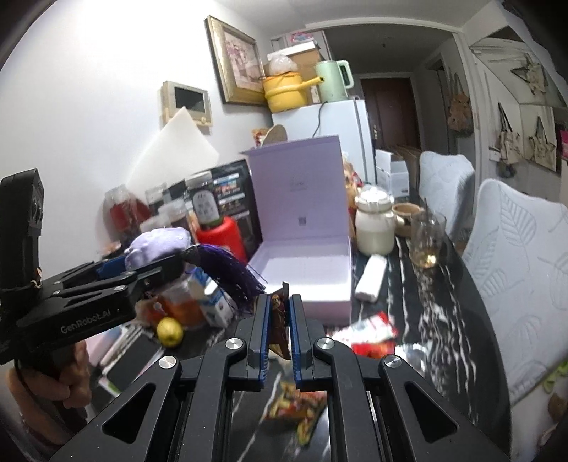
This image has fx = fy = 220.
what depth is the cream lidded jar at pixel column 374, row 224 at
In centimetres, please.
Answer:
Roughly 45.0cm.
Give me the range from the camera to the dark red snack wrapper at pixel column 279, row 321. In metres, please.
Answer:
0.118m or so.
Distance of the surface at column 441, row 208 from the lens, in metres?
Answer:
It's 0.610m away.
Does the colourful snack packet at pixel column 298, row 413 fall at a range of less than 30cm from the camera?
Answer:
yes
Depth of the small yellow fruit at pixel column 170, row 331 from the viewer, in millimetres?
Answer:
Around 347mm.
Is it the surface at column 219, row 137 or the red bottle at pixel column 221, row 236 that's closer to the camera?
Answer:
Closer: the red bottle at pixel column 221, row 236
